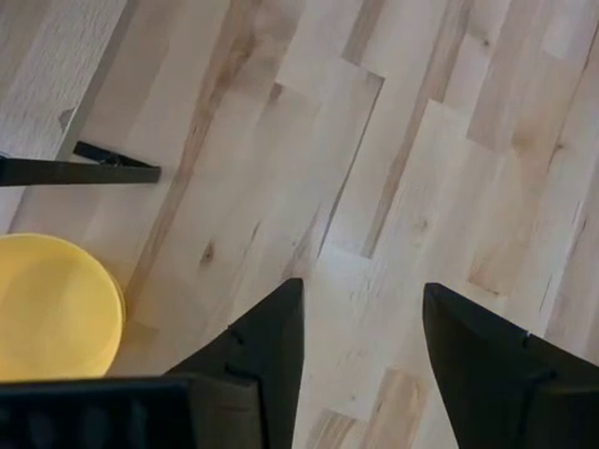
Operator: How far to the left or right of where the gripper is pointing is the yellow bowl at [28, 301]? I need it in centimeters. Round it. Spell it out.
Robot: Left twenty-four centimetres.
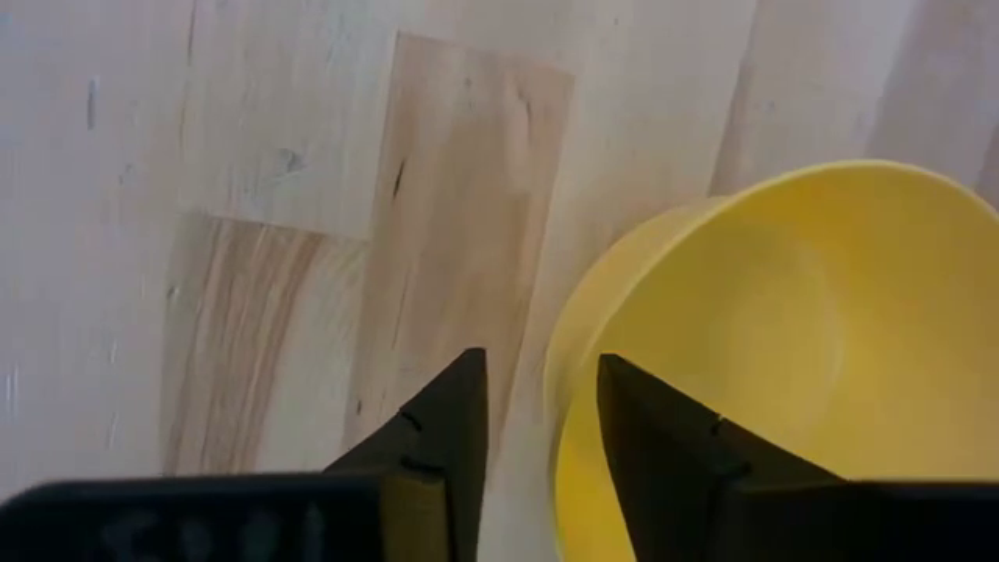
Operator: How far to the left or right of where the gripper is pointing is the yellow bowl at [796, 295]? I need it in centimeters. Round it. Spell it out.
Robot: Right seven centimetres.
